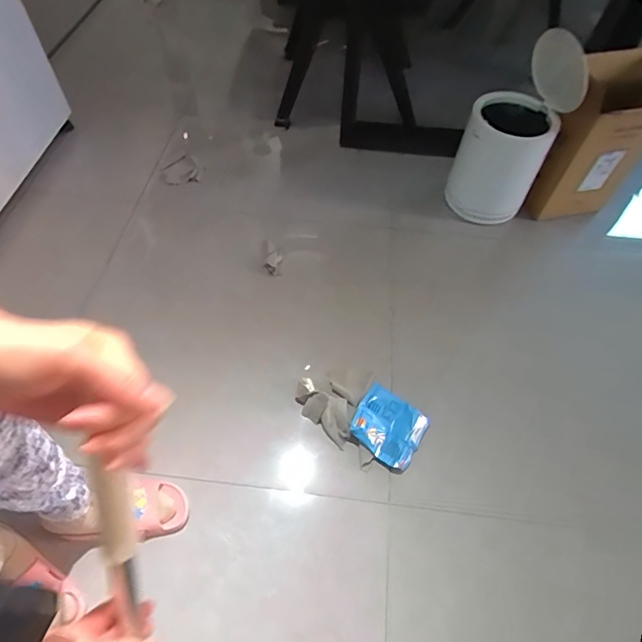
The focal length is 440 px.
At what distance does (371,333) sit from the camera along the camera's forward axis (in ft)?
5.121

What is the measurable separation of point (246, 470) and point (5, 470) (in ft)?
1.457

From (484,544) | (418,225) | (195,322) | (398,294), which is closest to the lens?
(484,544)

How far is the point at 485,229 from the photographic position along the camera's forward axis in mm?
1383

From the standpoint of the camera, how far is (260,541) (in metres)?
0.873

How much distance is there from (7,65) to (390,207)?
1.209m

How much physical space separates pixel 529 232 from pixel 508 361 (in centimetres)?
43.2

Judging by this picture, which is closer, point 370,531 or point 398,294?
point 370,531

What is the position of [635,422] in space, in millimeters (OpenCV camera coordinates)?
(952, 309, 1346)

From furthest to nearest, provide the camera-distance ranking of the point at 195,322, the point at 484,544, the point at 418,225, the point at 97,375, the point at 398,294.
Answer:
the point at 398,294, the point at 418,225, the point at 195,322, the point at 484,544, the point at 97,375

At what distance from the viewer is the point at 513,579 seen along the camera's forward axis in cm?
83.8

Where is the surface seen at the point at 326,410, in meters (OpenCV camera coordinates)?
(0.013, 0.198, 0.981)

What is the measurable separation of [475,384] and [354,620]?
0.938m

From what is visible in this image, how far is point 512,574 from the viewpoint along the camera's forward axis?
2.764ft

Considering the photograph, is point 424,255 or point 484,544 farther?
point 424,255

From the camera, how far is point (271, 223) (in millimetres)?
1792

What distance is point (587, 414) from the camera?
1.410 metres

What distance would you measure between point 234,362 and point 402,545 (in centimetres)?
55.6

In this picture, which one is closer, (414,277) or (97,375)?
(97,375)

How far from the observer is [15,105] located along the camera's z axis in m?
1.335

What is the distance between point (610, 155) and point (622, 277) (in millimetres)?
369

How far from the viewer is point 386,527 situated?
878 millimetres

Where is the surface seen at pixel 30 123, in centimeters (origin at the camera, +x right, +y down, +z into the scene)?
(-89.5, -61.0, 137.0)
